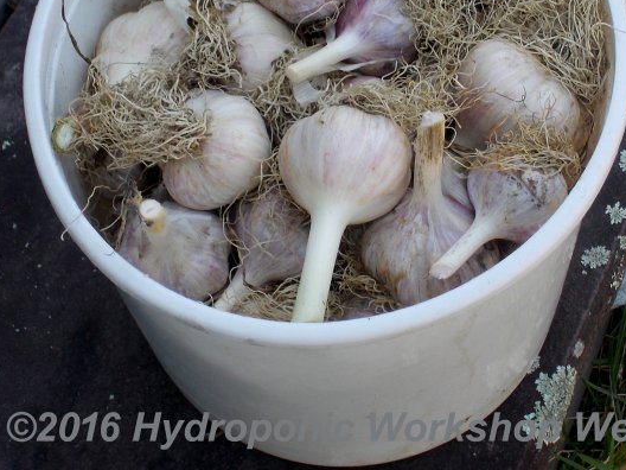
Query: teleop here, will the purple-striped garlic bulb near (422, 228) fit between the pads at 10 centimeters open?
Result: Yes
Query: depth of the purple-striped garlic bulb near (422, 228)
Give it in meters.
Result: 0.609 meters
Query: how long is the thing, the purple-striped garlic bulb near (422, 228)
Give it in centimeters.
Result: 7.7 centimeters
